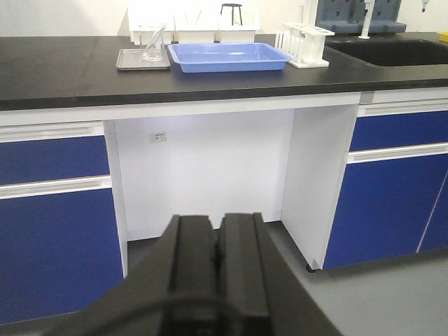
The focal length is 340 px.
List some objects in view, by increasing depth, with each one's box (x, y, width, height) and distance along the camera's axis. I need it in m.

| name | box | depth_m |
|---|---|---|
| blue cabinet | [0, 188, 122, 136] | 0.918 |
| white plastic rack | [274, 22, 61, 46] | 1.001 |
| clear plastic tray | [116, 49, 54, 22] | 1.015 |
| blue plastic tray | [168, 43, 122, 30] | 1.116 |
| blue cabinet | [323, 155, 125, 113] | 1.137 |
| white plastic bin | [216, 6, 44, 37] | 1.257 |
| blue cabinet | [419, 171, 29, 80] | 1.270 |
| white plastic bin | [174, 8, 44, 35] | 1.285 |
| white plastic bin | [127, 0, 48, 46] | 1.361 |
| black sink | [326, 39, 122, 27] | 1.439 |
| white faucet | [358, 0, 17, 39] | 1.447 |

